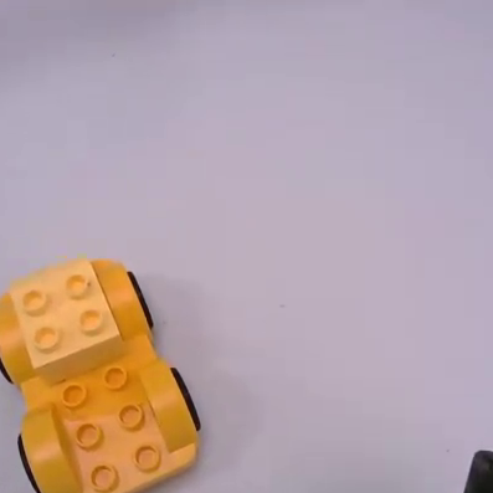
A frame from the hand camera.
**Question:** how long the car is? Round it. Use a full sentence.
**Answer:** The longest side of the car is approximately 3 in.

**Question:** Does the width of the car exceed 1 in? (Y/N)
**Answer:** Y

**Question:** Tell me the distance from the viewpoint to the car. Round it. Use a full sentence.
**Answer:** The camera depth at the car is 7 in.

